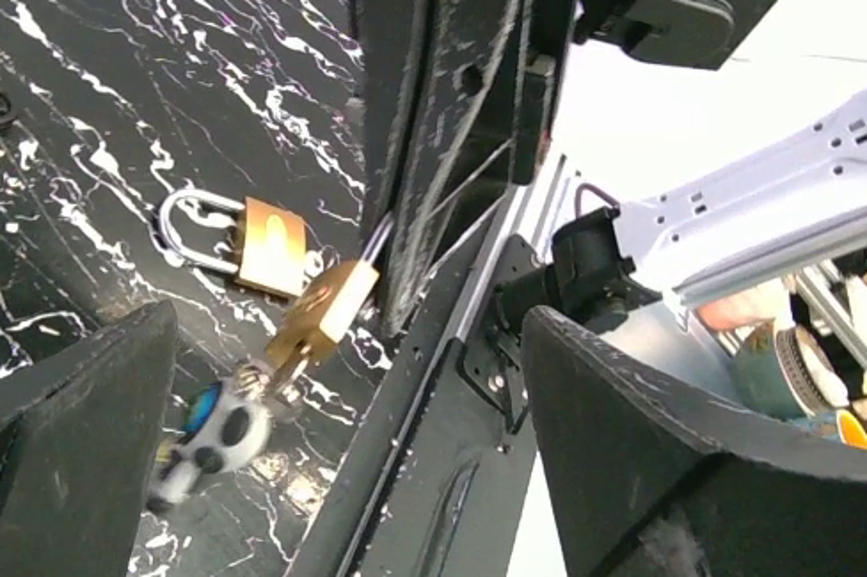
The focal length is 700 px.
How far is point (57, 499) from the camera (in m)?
0.091
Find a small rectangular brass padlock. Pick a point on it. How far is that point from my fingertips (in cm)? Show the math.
Where the fingertips would meet: at (345, 322), depth ~ 14.9 cm
Small rectangular brass padlock: at (270, 242), depth ~ 49.2 cm
Ahead = object depth - fingertip depth = 49.2 - 14.9 = 34.3 cm
Right of the fingertips ~ -5.7 cm
Down from the fingertips ~ -1.2 cm
Distance = sqrt(ahead**2 + right**2 + down**2) = sqrt(34.3**2 + (-5.7)**2 + (-1.2)**2) = 34.8 cm
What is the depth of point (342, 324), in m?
0.194
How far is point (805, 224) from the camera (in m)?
0.464
